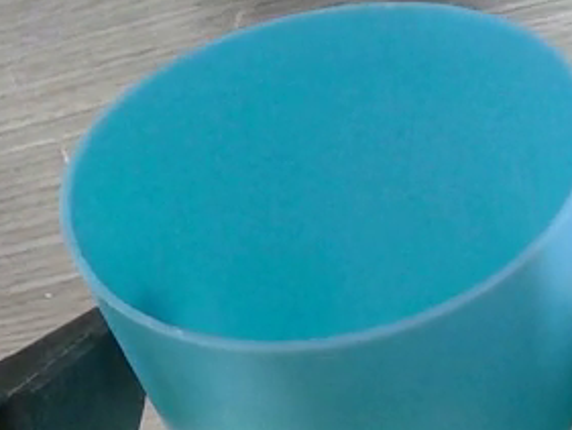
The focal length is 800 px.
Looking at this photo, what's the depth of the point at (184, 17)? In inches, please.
Approx. 8.4 inches
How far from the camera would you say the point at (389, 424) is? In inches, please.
Approx. 3.9 inches
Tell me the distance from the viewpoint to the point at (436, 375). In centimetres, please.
Approx. 9.5 centimetres
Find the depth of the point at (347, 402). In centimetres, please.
Approx. 9.6 centimetres
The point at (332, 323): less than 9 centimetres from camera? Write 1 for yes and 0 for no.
0
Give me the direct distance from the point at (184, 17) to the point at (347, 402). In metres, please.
Approx. 0.144 metres
